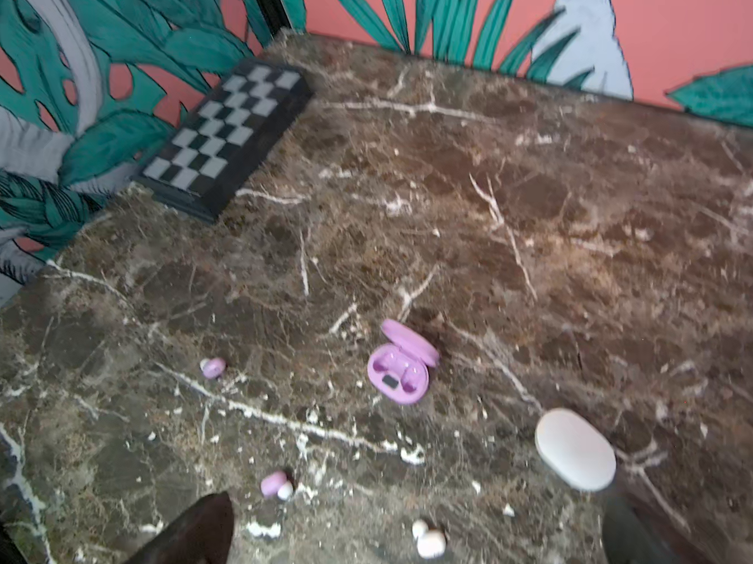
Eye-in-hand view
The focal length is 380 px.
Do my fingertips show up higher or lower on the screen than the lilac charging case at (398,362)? lower
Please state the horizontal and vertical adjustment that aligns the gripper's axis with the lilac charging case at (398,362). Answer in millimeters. left: 12 millimeters, then down: 114 millimeters
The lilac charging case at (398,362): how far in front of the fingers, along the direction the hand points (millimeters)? 220 millimeters
